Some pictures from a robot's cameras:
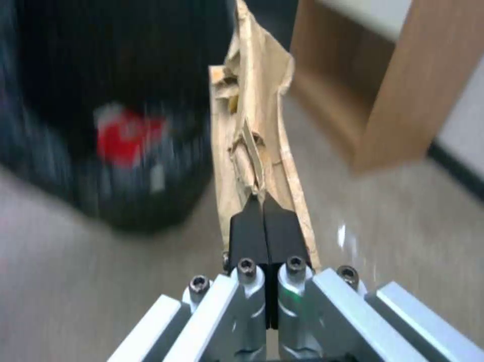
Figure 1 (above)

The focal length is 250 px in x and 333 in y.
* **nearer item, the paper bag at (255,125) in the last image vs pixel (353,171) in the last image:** The paper bag at (255,125) in the last image
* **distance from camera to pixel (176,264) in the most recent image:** 42.0 cm
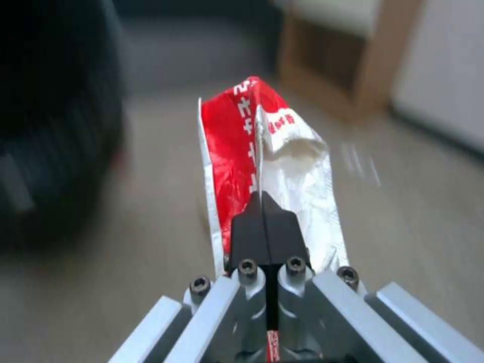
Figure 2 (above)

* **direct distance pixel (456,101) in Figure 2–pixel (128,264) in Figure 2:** 115.8 cm
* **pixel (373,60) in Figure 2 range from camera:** 85.2 cm
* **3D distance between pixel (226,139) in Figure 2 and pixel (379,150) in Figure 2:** 87.5 cm
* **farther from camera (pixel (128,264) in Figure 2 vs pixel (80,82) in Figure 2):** Pixel (128,264) in Figure 2
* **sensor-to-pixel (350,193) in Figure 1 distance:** 59.0 cm
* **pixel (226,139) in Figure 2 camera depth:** 18.9 cm
